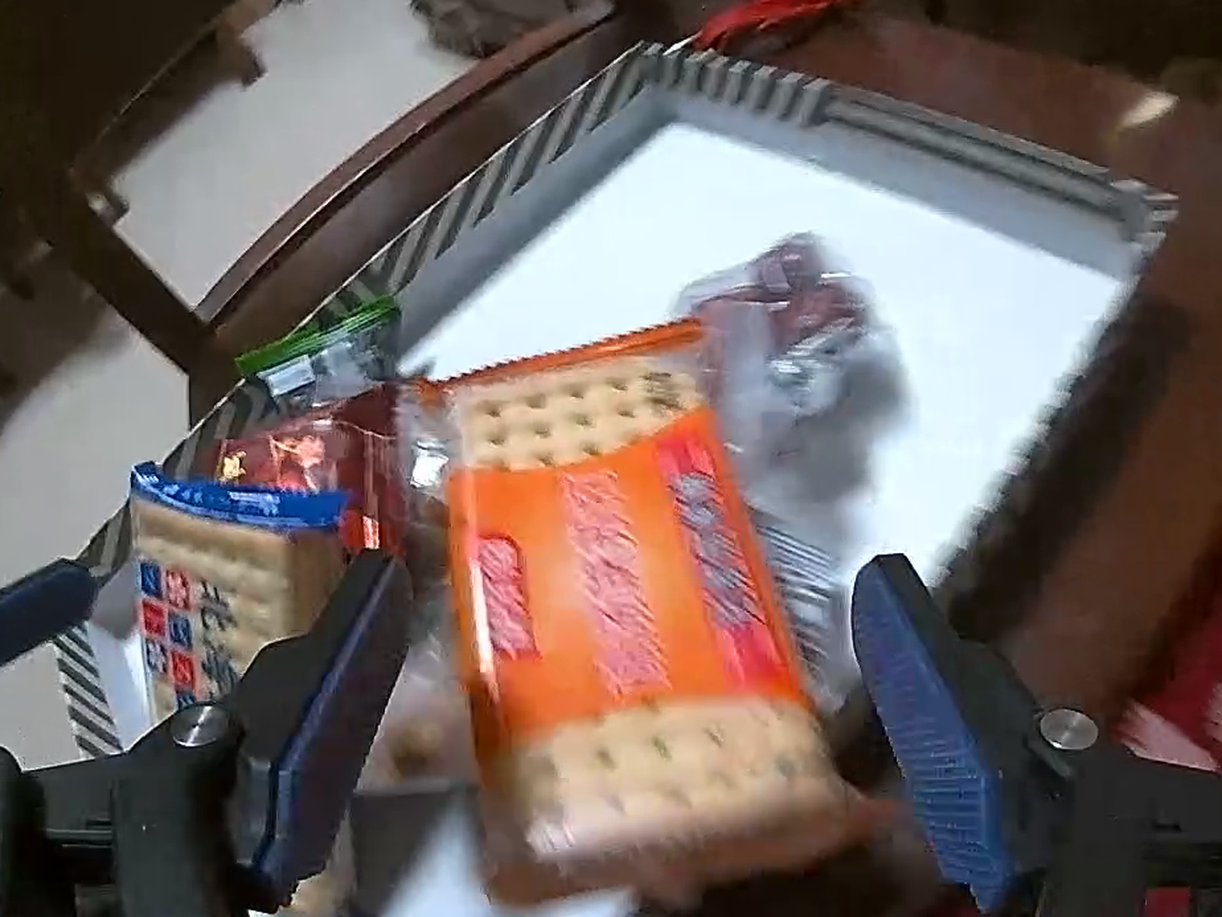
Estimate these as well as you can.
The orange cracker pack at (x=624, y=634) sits 5.3 inches from the camera.
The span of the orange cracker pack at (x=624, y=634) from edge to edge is 2.3 inches.
